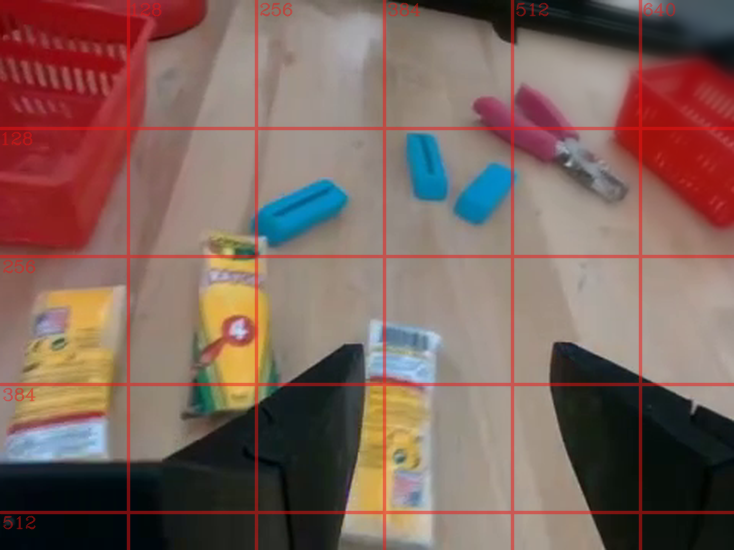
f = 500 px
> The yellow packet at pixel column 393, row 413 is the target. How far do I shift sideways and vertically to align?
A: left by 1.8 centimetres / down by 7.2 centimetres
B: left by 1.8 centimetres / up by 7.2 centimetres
A
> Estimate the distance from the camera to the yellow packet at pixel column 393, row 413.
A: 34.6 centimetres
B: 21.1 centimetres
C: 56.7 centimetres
B
